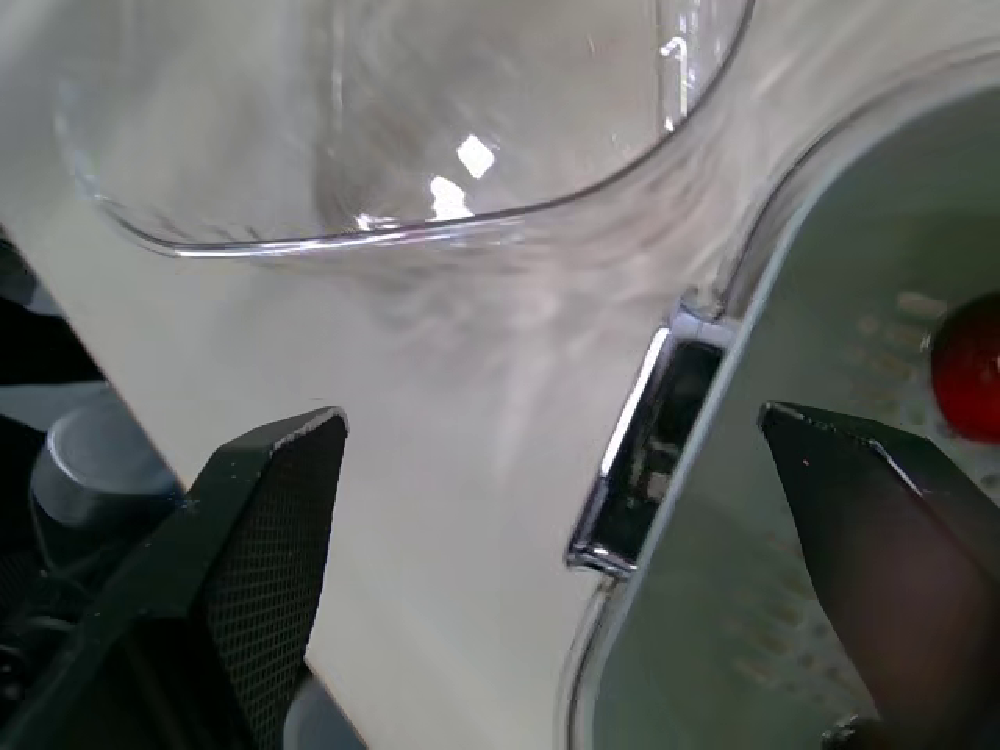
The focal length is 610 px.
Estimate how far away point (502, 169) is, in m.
0.188
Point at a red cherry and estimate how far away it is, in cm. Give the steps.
Location: (966, 342)
Edges: (965, 305), (965, 436)
Apparent span = 436 - 305 = 131 px
Physical span ≈ 2.8 cm
Depth = focal length × physical span / apparent span = 610 × 2.8 / 131 = 13.0 cm
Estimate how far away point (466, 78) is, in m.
0.193
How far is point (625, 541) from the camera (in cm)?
10.2
